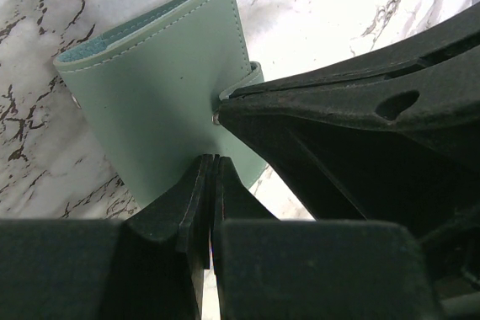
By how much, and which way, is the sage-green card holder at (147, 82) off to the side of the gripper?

left 0.8 inches

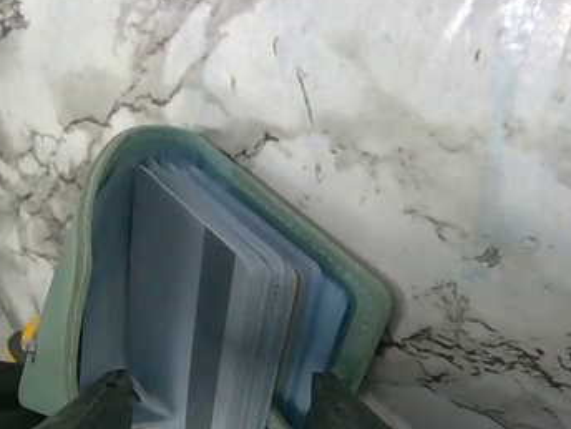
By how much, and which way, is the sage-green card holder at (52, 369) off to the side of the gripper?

left 1.8 inches

